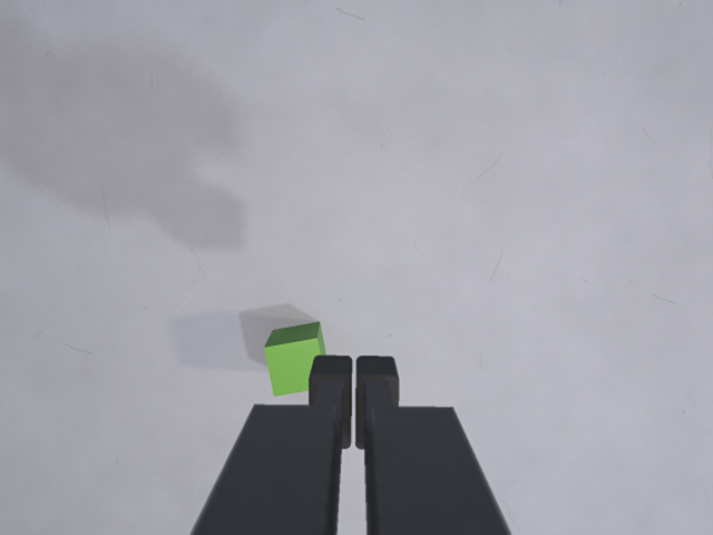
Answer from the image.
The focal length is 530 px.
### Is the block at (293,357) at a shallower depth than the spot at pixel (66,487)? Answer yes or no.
yes

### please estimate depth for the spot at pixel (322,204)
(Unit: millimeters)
259 mm

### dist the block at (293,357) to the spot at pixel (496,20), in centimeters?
18.2 cm

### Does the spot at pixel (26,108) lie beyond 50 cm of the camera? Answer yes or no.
no

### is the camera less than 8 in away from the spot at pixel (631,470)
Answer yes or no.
no

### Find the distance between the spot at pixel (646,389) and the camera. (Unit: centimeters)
27.7 cm

